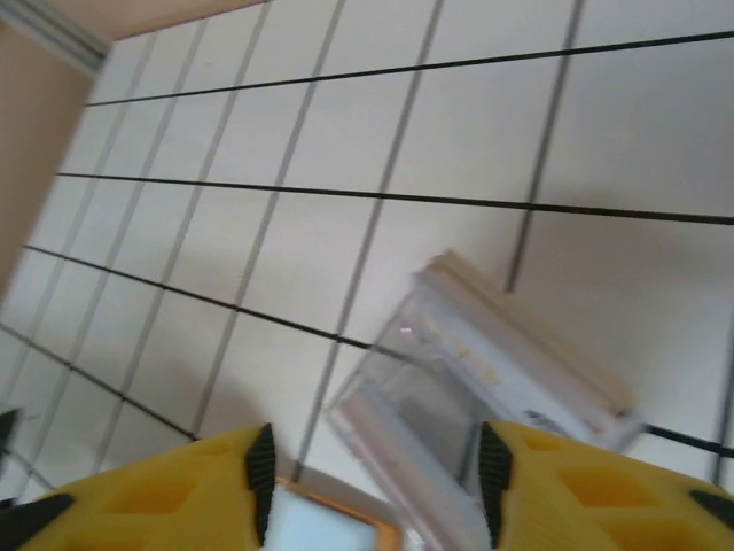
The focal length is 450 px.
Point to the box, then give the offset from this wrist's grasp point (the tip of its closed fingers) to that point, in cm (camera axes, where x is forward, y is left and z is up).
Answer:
(482, 379), offset (9.2, -4.5, -0.6)

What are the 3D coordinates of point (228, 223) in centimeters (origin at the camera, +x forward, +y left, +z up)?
(38.3, 11.6, 4.8)

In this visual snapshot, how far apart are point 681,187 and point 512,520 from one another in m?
0.211

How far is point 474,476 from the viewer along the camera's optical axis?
229 mm

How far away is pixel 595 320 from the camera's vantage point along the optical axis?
0.221 meters

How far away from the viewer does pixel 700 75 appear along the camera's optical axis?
0.228m

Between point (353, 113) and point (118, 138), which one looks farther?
point (118, 138)

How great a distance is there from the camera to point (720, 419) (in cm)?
18.7

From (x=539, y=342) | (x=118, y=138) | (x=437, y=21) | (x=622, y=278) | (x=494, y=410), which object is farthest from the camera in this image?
(x=118, y=138)

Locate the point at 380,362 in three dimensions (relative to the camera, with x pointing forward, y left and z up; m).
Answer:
(0.274, -0.008, -0.049)

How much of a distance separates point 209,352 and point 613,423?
29.0 centimetres

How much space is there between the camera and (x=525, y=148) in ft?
0.869

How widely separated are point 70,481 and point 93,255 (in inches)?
8.79

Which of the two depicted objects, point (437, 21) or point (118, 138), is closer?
point (437, 21)

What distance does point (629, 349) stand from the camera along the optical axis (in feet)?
0.691

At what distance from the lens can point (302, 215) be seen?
342 millimetres

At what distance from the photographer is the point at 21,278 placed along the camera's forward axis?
554mm

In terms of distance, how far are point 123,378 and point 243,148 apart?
0.229m
